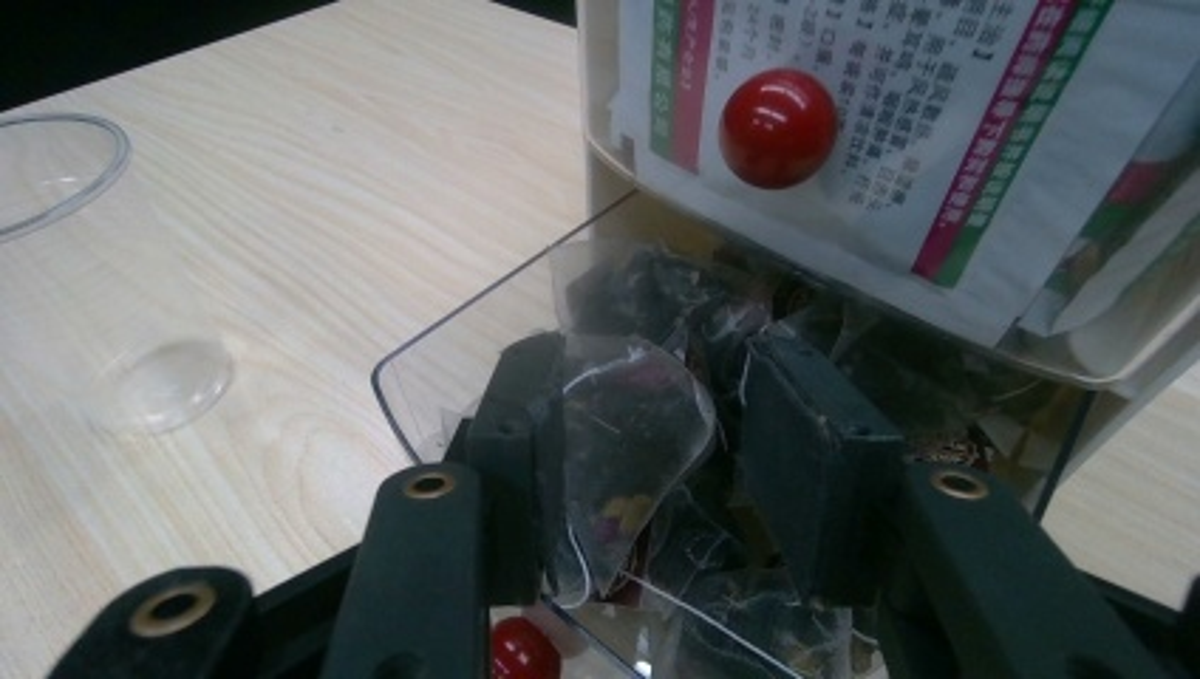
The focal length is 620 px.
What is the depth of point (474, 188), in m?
0.328
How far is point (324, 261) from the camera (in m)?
0.289
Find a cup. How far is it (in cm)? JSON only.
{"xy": [114, 352], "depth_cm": 19.3}
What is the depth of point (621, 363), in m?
0.108
